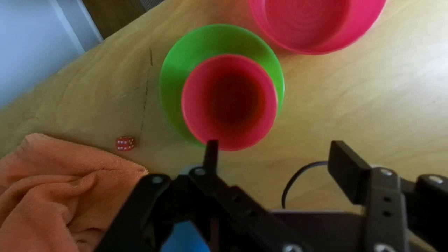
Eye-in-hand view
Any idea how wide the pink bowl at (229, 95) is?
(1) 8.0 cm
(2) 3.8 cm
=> (1) 8.0 cm
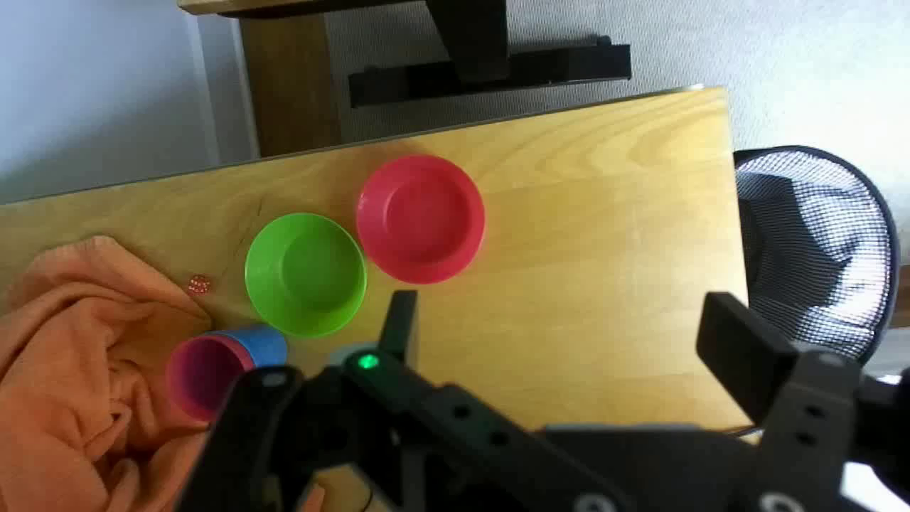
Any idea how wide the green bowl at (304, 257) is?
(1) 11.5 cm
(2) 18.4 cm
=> (1) 11.5 cm
